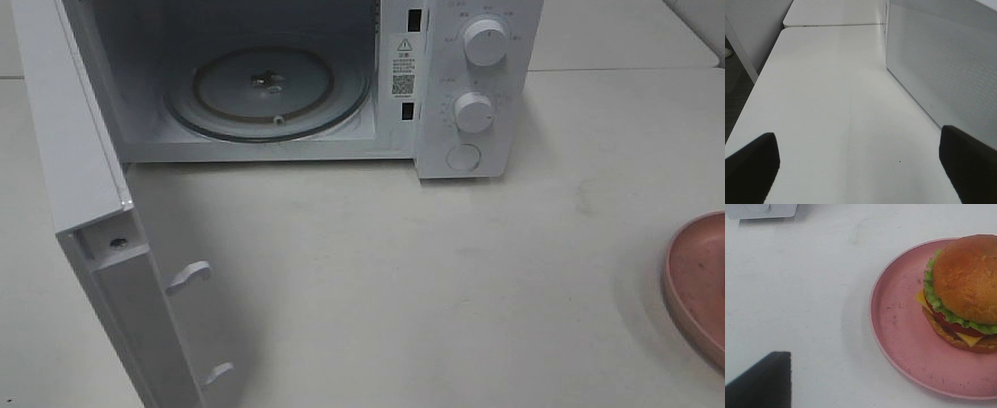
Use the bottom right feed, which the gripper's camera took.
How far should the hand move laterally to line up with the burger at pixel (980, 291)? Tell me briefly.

For the burger at pixel (980, 291): 3.1 in to the right.

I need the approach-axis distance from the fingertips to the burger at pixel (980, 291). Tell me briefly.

The burger at pixel (980, 291) is 7.8 in ahead.

